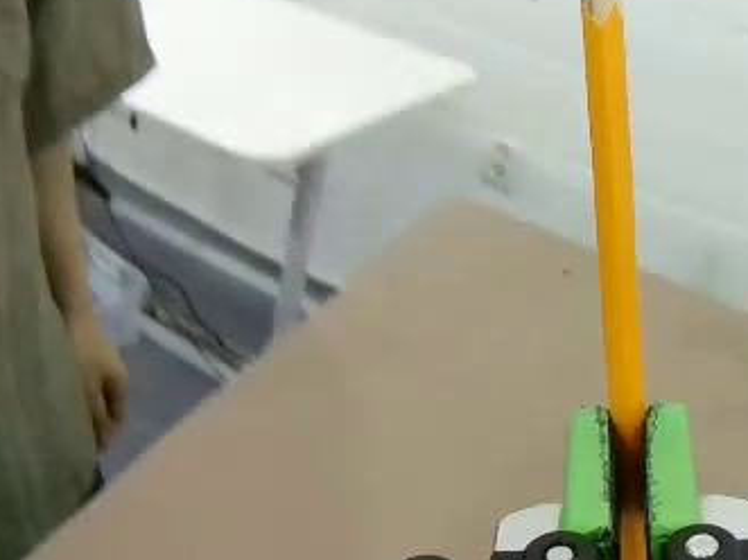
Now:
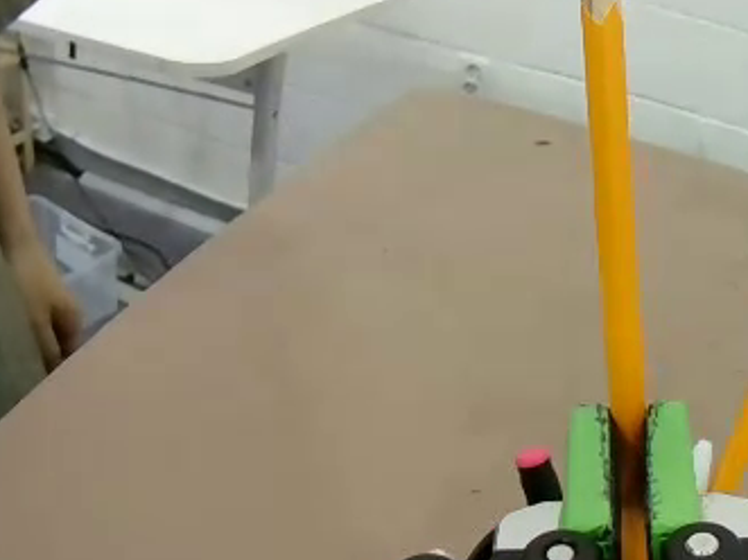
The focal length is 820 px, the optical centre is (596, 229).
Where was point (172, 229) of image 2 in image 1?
[199, 267]
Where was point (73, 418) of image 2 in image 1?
[145, 510]
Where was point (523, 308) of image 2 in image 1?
[533, 440]
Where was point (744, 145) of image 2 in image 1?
out of view
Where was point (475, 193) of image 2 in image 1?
[499, 321]
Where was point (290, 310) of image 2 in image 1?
[332, 427]
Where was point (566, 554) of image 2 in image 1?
on the gripper
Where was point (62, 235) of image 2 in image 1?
[89, 259]
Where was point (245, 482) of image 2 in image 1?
out of view
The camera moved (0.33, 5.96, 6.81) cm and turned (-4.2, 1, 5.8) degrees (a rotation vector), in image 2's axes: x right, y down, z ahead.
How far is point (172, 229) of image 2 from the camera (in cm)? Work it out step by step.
Match in image 1: (199, 267)
Lens distortion: too large to triangulate
Depth ~ 200.9 cm
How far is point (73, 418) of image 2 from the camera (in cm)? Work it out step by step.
Match in image 1: (145, 510)
Lens distortion: too large to triangulate
Depth ~ 30.2 cm
